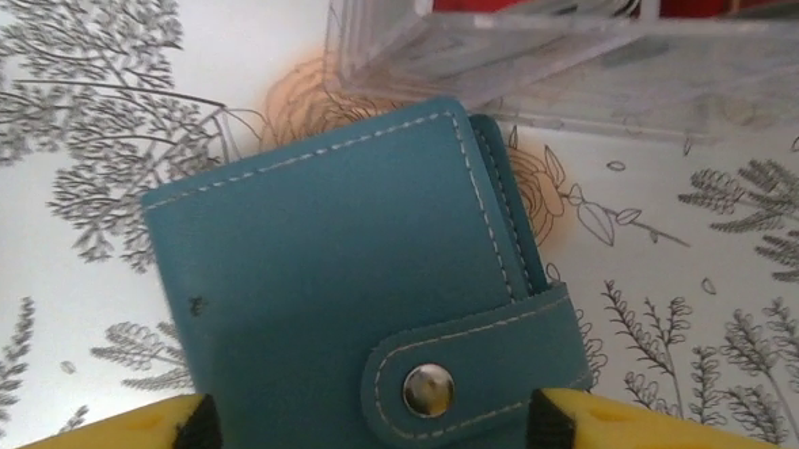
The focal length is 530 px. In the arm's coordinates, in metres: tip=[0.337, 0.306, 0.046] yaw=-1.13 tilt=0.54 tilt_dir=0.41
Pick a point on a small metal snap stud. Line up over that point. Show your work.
Small metal snap stud: pixel (429, 387)
Spot straight below the gripper: (375, 410)
Gap right in the image ≈ 0.011 m
Gap up in the image ≈ 0.004 m
Image right, in the arm's axes = (cos(yaw), sin(yaw)) = (cos(-1.13), sin(-1.13)) = (0.427, -0.904)
Image up, in the arm's axes = (-sin(yaw), cos(yaw)) = (0.904, 0.427)
Move = gap right × image right + gap up × image up = 0.011 × (0.427, -0.904) + 0.004 × (0.904, 0.427) = (0.008, -0.008) m
Target = tip + move = (0.337, 0.306) + (0.008, -0.008) = (0.345, 0.298) m
Length of the move = √(0.008² + (-0.008)²) = 0.011 m
Lined up already (within 0.02 m)? 0.011 < 0.02, so yes
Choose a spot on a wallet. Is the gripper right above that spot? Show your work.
Wallet: pixel (372, 322)
Spot straight below the gripper: (375, 410)
Gap right in the image ≈ 0.000 m
Gap up in the image ≈ 0.017 m
Image right, in the arm's axes = (cos(yaw), sin(yaw)) = (cos(-1.13), sin(-1.13)) = (0.427, -0.904)
Image up, in the arm's axes = (-sin(yaw), cos(yaw)) = (0.904, 0.427)
Move = gap right × image right + gap up × image up = 0.000 × (0.427, -0.904) + 0.017 × (0.904, 0.427) = (0.015, 0.007) m
Target = tip + move = (0.337, 0.306) + (0.015, 0.007) = (0.352, 0.313) m
Length of the move = √(0.015² + 0.007²) = 0.017 m
Lined up (within 0.02 m)? 0.017 < 0.02, so yes
